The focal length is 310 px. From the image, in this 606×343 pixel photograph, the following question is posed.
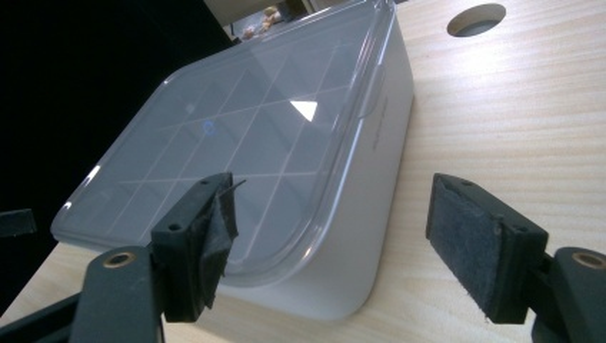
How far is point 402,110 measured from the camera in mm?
235

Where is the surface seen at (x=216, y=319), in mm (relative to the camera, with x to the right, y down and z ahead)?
(-66, 114, 237)

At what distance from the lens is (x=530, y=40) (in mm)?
245

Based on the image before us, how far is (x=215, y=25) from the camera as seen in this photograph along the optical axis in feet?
4.774

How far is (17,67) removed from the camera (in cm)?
91.8

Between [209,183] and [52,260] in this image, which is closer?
[209,183]

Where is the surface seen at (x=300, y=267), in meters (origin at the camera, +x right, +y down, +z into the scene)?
(-0.001, 0.041, 0.131)

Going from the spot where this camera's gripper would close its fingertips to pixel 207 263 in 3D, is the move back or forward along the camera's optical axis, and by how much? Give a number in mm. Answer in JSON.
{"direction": "back", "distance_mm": 37}

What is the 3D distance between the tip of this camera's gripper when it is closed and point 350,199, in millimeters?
46

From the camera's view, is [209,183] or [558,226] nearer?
[209,183]

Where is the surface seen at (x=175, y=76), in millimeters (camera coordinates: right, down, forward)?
(-170, -127, 414)

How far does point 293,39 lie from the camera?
0.300 m

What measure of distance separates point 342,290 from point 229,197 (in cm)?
10.1

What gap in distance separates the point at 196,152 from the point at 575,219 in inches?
10.35

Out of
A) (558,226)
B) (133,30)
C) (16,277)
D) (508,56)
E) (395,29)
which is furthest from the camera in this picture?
(133,30)

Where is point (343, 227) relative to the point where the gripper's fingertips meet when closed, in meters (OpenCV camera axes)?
(0.011, 0.021, 0.037)

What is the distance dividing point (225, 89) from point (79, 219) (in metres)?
0.183

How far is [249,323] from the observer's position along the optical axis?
0.725ft

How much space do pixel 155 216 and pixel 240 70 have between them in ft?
0.568

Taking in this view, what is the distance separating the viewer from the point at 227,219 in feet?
0.297

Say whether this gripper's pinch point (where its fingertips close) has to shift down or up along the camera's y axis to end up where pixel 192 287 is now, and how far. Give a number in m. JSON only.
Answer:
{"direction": "down", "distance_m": 0.020}

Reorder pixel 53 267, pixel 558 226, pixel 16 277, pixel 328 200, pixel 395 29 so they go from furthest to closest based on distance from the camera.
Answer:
pixel 16 277, pixel 53 267, pixel 395 29, pixel 558 226, pixel 328 200

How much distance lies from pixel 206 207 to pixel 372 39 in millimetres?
171

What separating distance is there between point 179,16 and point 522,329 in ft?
4.996

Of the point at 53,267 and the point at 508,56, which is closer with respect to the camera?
the point at 508,56

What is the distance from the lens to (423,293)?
0.177 m

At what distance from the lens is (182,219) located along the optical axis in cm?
7.2
